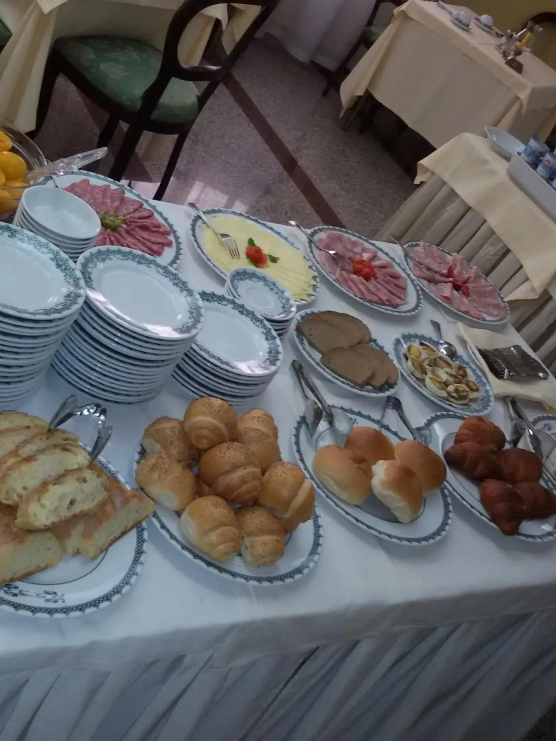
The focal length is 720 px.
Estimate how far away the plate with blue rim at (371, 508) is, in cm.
97.6
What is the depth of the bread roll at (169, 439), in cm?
85.6
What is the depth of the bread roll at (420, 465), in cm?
100.9
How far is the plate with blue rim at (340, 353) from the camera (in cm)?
116.0
